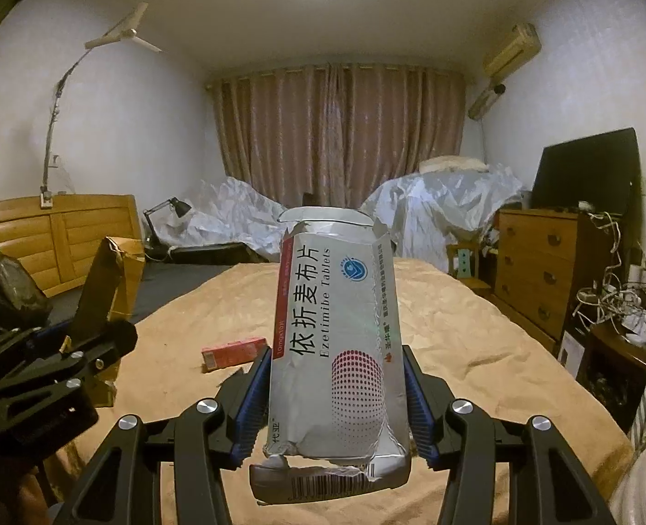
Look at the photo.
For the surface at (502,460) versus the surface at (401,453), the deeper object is the surface at (401,453).
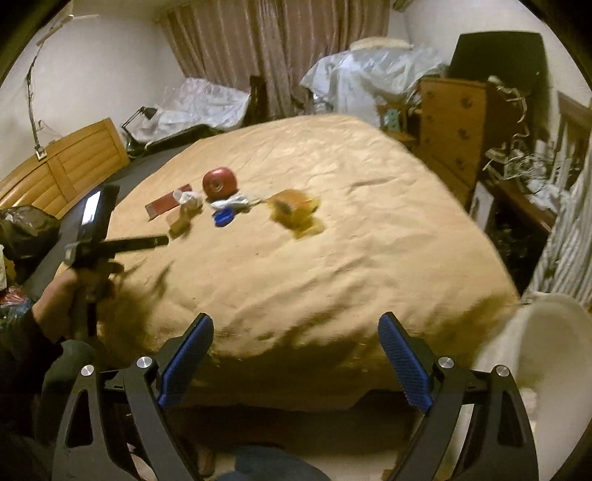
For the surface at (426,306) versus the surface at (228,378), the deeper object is the surface at (228,378).
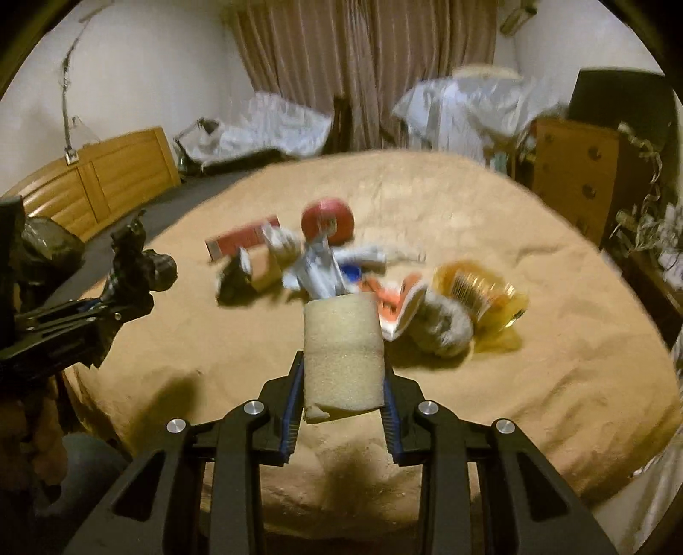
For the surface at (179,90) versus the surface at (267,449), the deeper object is the surface at (179,90).
